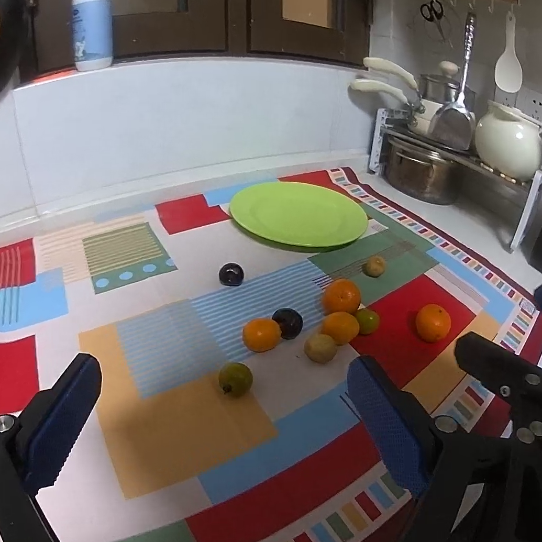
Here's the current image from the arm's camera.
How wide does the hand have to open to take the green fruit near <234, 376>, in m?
Approximately 0.027 m

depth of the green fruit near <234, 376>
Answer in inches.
Approximately 9.7 in

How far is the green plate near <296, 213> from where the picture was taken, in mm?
Approximately 509 mm

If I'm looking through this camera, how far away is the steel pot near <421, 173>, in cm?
Approximately 56.1 cm

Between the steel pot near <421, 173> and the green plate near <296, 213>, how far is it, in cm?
Approximately 31.9 cm

